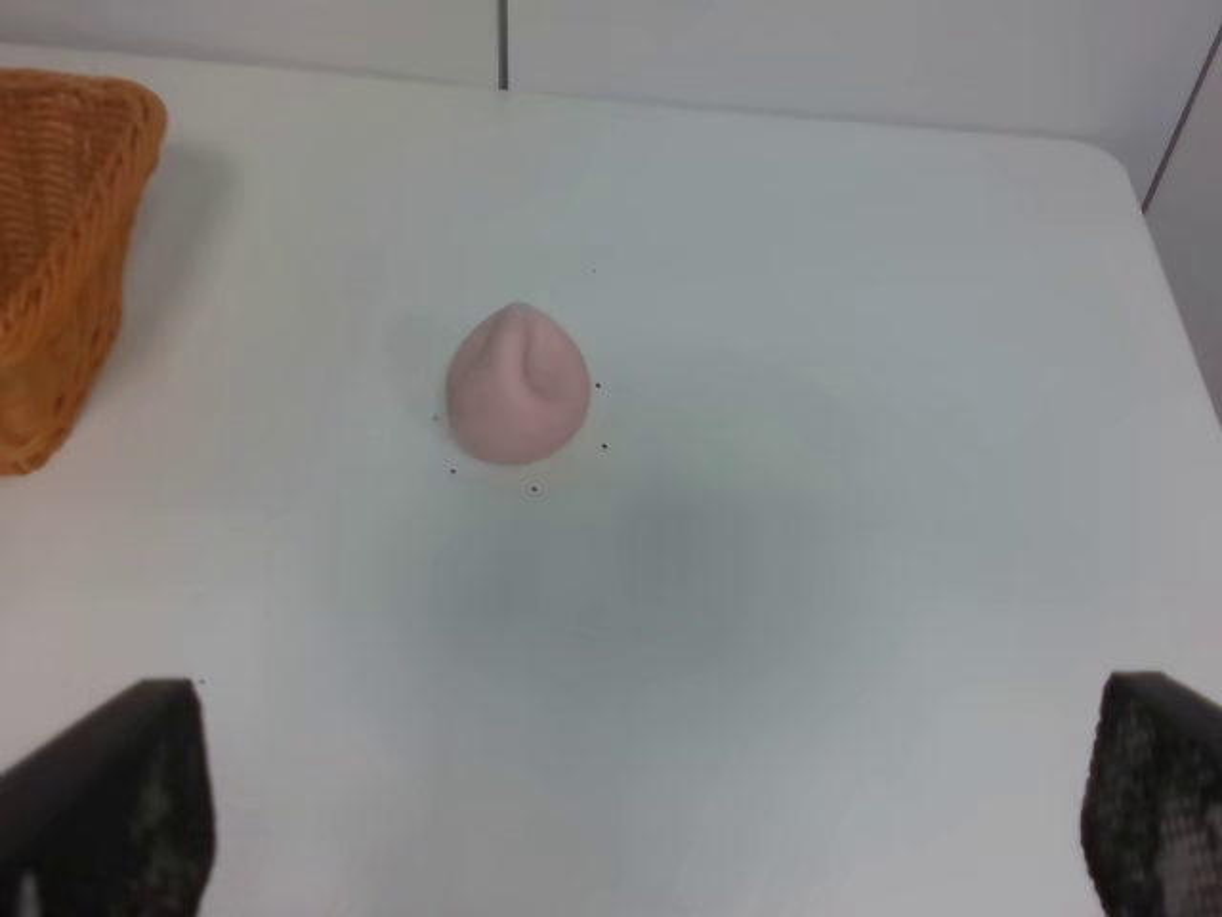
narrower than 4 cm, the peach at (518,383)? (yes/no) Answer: No.
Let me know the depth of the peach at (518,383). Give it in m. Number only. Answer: 0.474
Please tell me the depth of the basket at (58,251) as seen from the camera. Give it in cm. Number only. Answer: 45.0
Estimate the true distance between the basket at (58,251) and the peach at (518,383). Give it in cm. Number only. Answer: 18.4
